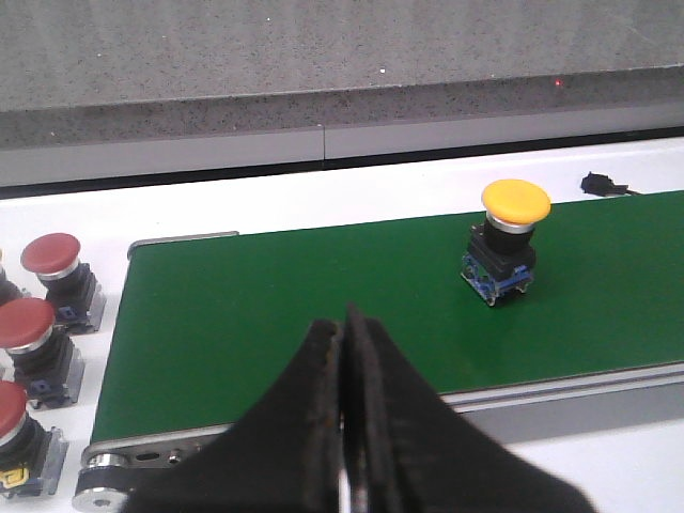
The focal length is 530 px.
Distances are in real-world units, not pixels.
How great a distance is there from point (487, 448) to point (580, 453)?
1.067 feet

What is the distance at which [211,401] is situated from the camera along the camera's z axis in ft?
0.957

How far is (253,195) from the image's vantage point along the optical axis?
0.537 metres

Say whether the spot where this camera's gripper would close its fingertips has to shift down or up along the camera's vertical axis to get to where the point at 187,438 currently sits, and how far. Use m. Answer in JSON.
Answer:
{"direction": "down", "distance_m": 0.073}

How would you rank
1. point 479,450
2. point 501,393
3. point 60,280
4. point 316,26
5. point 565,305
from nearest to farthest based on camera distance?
point 479,450 < point 501,393 < point 565,305 < point 60,280 < point 316,26

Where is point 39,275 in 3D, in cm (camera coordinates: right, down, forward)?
(-21.1, 2.8, 36.9)

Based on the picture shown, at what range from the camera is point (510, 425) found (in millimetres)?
330

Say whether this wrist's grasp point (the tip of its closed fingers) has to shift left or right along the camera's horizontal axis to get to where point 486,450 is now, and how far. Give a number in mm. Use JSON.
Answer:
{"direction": "right", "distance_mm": 18}

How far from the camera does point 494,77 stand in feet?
1.717

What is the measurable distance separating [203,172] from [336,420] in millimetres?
515

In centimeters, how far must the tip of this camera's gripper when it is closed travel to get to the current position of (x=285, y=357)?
20.3

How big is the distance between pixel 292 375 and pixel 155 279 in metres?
0.299

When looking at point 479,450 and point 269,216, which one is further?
point 269,216

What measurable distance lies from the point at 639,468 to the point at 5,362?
0.439 m

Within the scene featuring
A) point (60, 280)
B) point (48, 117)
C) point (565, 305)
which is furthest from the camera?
point (48, 117)

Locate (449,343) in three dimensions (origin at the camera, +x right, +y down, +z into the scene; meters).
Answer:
(0.065, 0.066, 0.321)

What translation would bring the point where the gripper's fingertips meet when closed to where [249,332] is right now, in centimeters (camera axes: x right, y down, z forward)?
(-5.7, 2.8, 21.0)

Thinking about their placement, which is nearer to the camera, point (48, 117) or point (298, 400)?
point (298, 400)

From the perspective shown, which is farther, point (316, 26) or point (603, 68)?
point (316, 26)

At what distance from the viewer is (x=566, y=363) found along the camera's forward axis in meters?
0.309

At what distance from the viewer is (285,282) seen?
0.358 m

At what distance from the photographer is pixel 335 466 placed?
6.1cm

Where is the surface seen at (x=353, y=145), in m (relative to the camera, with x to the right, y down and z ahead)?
(0.011, -0.096, 0.566)

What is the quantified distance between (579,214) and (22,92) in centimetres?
50.2

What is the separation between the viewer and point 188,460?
61mm

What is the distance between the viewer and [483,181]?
0.556 m

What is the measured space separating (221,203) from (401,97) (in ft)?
0.679
